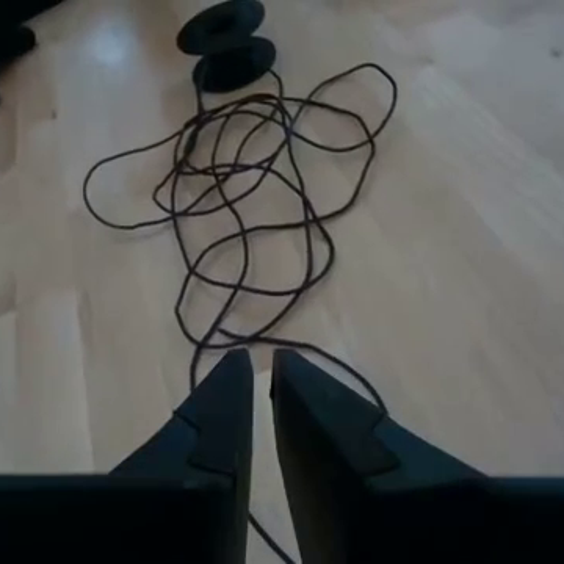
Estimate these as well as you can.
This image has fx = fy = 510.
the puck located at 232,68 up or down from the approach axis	up
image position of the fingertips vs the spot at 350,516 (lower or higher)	higher
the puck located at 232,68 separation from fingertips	0.319 m
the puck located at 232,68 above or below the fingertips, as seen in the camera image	above
